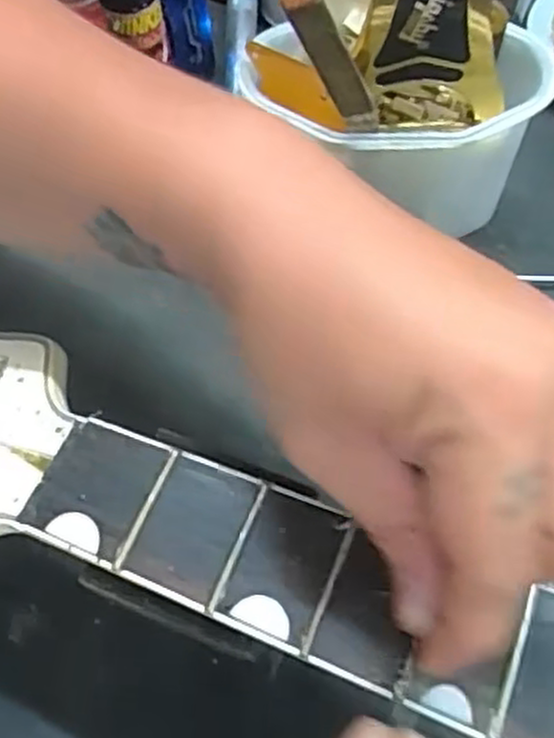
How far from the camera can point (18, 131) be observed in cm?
23.8

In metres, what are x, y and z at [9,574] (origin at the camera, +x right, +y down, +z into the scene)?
(-0.118, 0.090, 0.349)

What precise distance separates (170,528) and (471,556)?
105 mm

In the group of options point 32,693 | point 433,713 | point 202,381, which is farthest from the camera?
point 202,381

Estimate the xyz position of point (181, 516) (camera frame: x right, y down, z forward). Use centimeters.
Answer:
(-3.1, 4.7, 25.0)

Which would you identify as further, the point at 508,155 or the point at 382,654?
the point at 508,155

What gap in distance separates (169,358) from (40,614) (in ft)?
0.441

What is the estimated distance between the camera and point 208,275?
0.726 feet

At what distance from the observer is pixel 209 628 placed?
9.50 inches

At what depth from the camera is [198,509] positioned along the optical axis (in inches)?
9.89

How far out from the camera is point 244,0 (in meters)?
0.458

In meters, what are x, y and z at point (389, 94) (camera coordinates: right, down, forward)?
(0.053, -0.129, 0.347)

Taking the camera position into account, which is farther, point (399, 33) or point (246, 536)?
point (399, 33)

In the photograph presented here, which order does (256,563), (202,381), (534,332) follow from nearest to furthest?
(534,332), (256,563), (202,381)

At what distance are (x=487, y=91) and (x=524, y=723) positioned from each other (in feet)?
0.832

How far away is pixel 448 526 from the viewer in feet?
0.598

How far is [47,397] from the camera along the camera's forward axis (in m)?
0.285

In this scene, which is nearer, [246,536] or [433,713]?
[433,713]

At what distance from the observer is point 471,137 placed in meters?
0.318

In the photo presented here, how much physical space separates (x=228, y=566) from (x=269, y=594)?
0.016m

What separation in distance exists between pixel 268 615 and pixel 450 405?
10.1 centimetres

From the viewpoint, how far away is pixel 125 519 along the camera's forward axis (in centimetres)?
25.1
